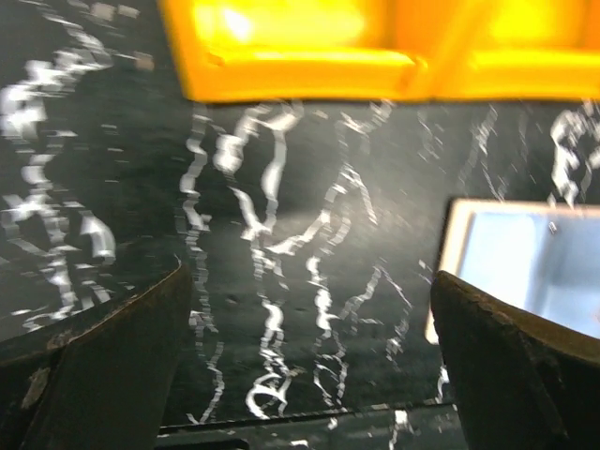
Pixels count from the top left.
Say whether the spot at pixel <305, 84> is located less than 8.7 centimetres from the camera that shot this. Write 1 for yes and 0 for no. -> 0
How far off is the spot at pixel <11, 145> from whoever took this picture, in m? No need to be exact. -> 0.22 metres
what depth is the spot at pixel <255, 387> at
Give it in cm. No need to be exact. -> 28 centimetres
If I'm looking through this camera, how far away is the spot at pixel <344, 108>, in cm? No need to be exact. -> 23 centimetres
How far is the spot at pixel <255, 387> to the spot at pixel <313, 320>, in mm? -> 63 millimetres
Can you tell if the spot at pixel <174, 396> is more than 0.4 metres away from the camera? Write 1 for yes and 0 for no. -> 0
